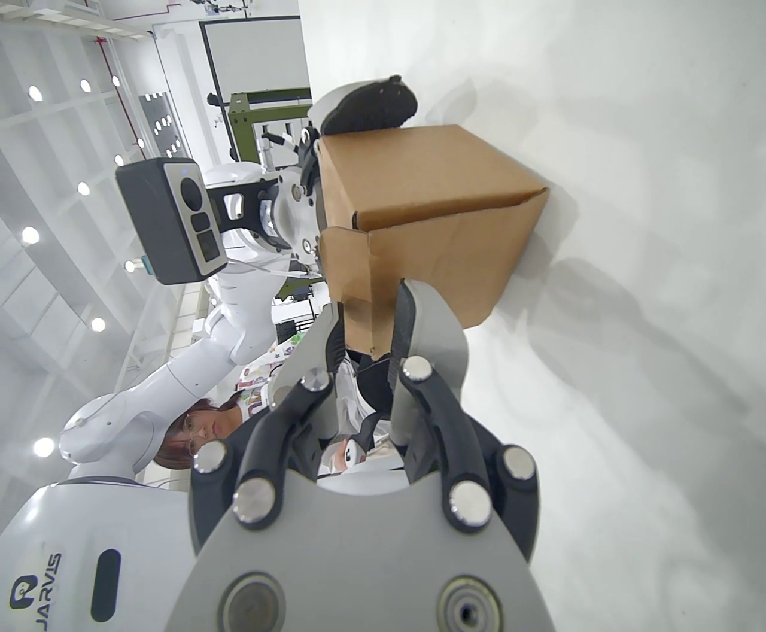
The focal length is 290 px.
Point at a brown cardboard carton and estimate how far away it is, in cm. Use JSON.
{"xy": [429, 204], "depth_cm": 10.5}
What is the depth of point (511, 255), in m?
0.135
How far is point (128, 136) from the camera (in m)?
5.156
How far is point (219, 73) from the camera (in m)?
1.205
